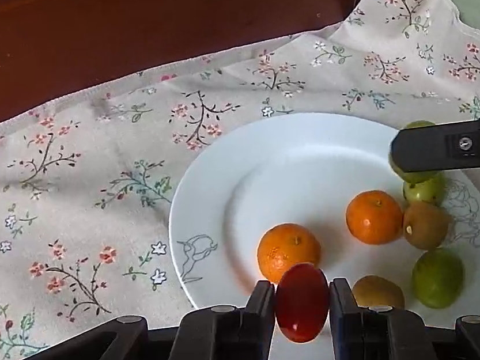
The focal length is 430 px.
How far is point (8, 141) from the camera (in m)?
0.26
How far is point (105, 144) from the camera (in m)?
0.28
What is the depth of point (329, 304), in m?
0.14
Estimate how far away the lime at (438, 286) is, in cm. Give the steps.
True size ≈ 3.3 cm
Endpoints: (438, 247), (438, 309)
Size in pixels = 309 - 247 = 62 px
Distance = focal length × true size / size in pixels = 430 × 3.3 / 62 = 22.9 cm
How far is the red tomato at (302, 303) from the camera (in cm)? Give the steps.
True size ≈ 2.7 cm
Endpoints: (302, 263), (302, 342)
Size in pixels = 342 - 263 = 79 px
Distance = focal length × true size / size in pixels = 430 × 2.7 / 79 = 14.7 cm
